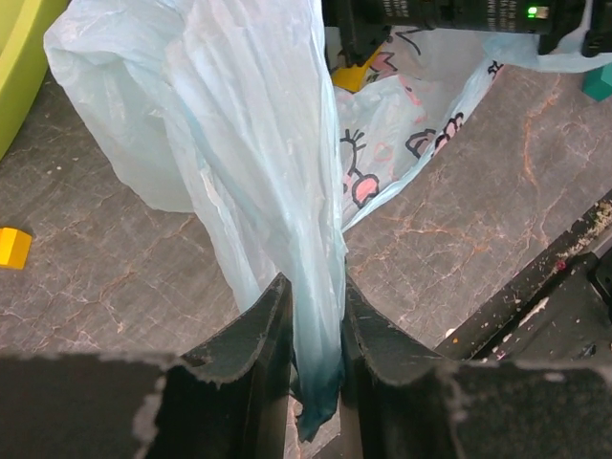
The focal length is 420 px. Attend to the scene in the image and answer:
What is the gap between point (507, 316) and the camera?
0.376 meters

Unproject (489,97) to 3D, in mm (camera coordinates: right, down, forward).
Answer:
(192, -139, 427)

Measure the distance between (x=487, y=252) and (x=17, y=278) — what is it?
0.384 metres

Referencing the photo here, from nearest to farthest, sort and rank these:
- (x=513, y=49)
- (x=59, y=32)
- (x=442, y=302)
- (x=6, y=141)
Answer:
(x=59, y=32) < (x=513, y=49) < (x=6, y=141) < (x=442, y=302)

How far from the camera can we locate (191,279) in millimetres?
322

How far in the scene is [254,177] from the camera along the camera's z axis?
13.5cm

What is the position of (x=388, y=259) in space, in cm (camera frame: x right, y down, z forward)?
(7.2, 2.6, 36.0)

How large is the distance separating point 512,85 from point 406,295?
266 mm

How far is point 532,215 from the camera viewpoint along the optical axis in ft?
1.321

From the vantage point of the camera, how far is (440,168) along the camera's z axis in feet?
1.291

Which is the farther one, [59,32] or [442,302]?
[442,302]

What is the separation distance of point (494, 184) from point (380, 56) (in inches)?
7.52

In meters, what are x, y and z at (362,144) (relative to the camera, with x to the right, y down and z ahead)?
(0.034, -0.051, 0.248)

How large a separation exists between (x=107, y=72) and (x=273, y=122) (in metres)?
0.102

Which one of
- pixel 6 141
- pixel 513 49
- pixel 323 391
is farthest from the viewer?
pixel 6 141

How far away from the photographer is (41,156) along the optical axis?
0.321 m

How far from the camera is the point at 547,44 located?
202 mm

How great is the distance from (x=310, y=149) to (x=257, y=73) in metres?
0.031

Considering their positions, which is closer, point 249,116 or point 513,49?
point 249,116

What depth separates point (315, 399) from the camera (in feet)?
0.379

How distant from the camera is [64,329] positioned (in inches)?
11.65

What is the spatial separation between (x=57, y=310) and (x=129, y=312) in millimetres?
48

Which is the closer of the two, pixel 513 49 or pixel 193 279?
pixel 513 49
